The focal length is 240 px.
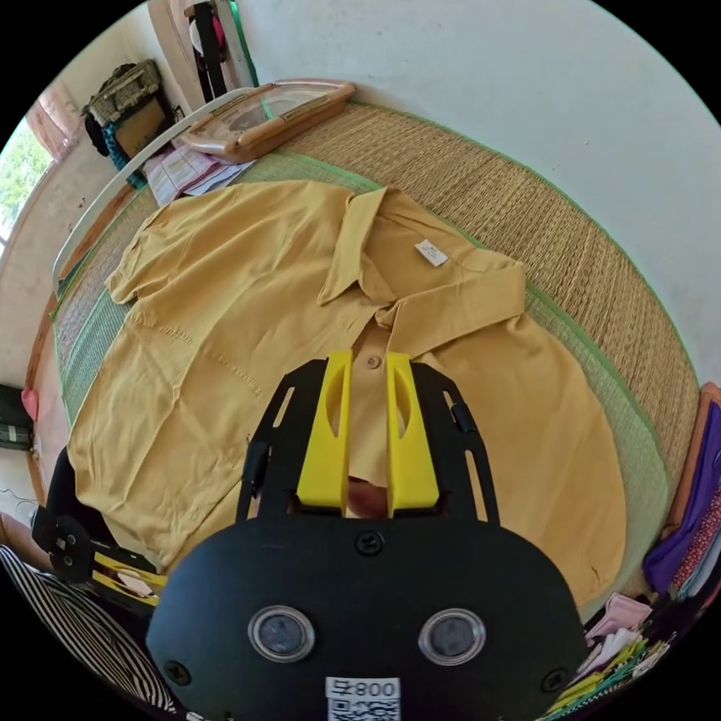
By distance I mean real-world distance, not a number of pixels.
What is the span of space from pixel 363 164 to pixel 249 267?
222 millimetres

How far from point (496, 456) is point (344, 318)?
0.622ft

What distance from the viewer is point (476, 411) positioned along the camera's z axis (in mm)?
196

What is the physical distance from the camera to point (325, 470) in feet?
0.22

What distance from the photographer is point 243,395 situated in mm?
216

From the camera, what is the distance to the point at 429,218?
23.4 centimetres

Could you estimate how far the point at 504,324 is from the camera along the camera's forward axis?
7.72 inches

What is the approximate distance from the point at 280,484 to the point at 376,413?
0.14 m

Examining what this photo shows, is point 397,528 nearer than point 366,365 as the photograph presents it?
Yes

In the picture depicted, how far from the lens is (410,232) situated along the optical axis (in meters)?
0.23

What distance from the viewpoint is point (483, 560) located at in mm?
38

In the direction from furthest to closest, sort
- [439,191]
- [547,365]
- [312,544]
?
1. [439,191]
2. [547,365]
3. [312,544]

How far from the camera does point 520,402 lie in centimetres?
19.4

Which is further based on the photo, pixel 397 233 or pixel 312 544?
pixel 397 233

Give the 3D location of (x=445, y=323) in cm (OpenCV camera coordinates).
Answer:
(7.5, -3.2, 19.6)

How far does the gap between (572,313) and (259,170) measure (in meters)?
0.50

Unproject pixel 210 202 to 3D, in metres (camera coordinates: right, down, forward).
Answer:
(-0.244, -0.252, 0.285)

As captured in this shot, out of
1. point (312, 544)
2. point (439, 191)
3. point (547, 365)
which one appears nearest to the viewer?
point (312, 544)

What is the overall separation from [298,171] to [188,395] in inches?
13.37

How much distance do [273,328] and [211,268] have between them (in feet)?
0.42

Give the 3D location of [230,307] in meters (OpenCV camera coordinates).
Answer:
(-0.145, -0.058, 0.237)

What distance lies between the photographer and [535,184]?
0.24m
